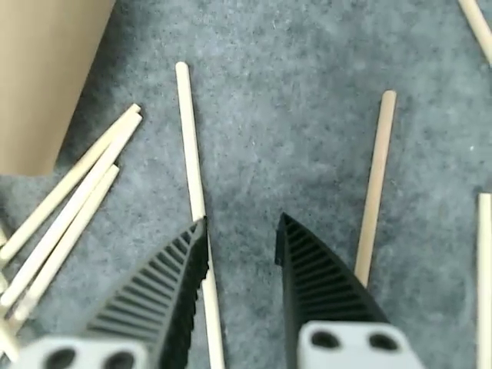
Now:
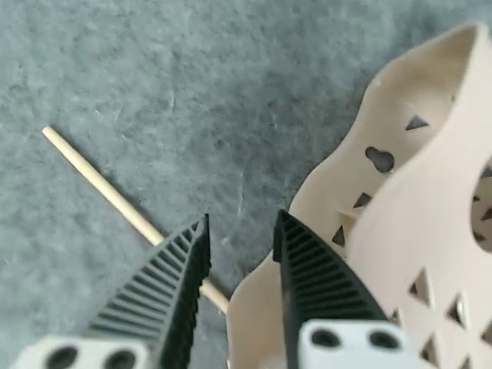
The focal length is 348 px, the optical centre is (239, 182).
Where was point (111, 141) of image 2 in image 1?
out of view
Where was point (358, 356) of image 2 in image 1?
on the gripper
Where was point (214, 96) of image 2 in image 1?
out of view
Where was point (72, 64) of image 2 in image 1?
out of view
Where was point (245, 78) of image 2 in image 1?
out of view
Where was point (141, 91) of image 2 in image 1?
out of view
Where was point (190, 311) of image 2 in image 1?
on the gripper
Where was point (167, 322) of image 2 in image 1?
on the gripper
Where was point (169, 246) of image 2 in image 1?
on the gripper
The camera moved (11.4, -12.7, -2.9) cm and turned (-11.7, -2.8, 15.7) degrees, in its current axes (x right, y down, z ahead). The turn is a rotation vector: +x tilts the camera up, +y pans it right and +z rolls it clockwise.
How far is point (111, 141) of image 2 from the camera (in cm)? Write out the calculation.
Same point in image 1: out of view, so can't triangulate
Depth by eye ≈ 15.5 cm
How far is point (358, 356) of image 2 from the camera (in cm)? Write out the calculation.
Same point in image 1: it moves with the camera, so can't triangulate
Depth by eye ≈ 7.0 cm
